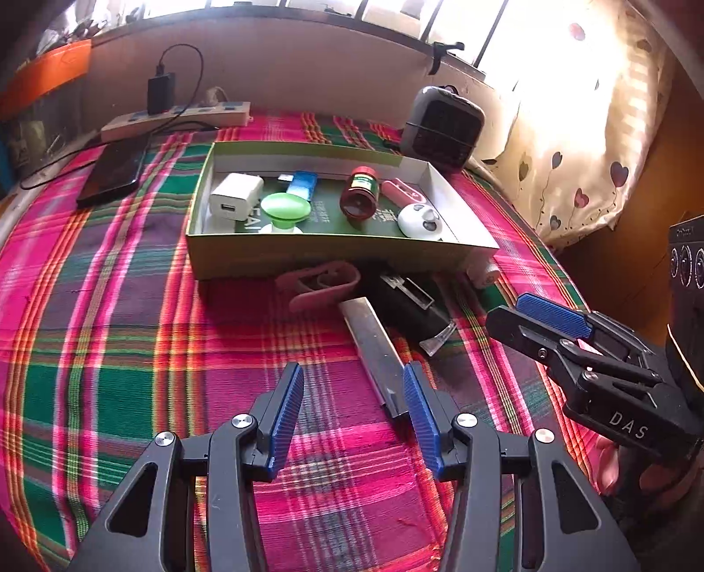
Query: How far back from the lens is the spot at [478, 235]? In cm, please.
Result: about 24 cm
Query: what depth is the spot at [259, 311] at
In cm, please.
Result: about 15 cm
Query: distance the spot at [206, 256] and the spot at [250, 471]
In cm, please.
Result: about 12 cm
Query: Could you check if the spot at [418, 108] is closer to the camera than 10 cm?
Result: no
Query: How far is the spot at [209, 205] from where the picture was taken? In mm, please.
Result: about 178 mm
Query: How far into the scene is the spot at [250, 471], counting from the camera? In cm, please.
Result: about 6 cm
